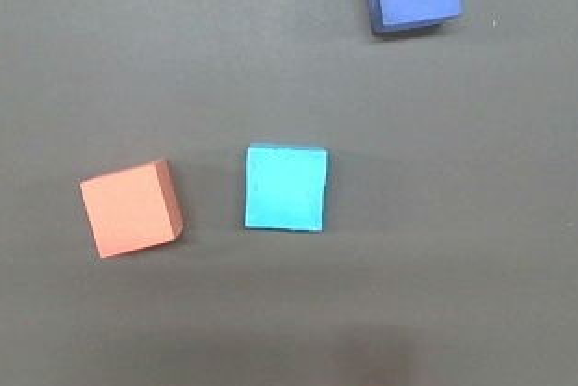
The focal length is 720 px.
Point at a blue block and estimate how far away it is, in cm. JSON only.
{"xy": [284, 175], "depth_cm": 54.0}
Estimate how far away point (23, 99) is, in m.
0.60
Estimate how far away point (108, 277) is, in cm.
61.2
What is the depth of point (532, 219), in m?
0.60
